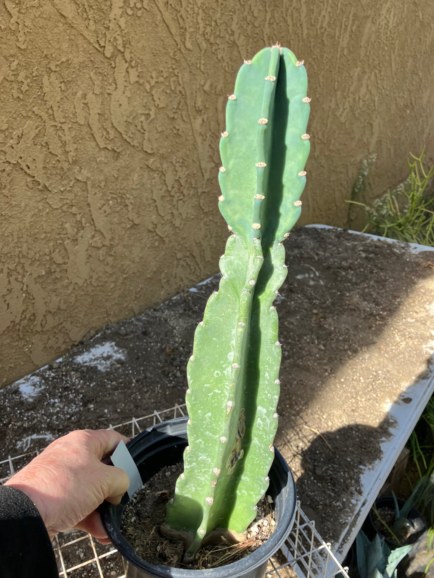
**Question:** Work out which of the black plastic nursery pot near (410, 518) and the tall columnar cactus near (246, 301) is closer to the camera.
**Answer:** The tall columnar cactus

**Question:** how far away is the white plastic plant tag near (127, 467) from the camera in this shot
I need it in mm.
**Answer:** 814 mm

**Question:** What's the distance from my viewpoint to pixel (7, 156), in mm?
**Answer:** 1172 mm

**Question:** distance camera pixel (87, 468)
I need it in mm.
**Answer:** 713 mm

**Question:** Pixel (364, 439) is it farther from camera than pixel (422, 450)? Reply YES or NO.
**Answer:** NO

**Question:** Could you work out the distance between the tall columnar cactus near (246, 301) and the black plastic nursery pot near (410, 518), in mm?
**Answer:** 843 mm

